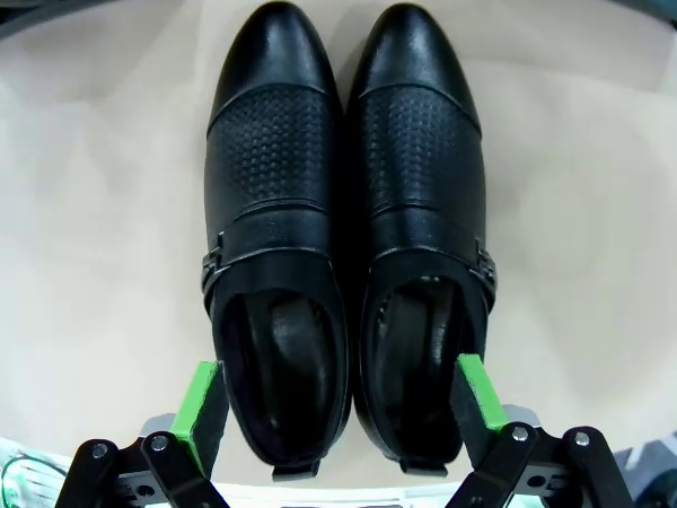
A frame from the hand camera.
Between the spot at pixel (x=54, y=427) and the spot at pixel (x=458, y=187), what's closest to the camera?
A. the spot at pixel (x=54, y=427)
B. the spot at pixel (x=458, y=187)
B.
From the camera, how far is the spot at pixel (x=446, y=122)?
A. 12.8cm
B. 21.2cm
B.
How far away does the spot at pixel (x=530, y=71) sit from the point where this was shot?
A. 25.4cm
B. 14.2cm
A.
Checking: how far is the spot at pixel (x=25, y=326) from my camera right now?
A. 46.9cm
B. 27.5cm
B.
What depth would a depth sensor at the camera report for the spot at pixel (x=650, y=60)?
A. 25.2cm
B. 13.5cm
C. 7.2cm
A.
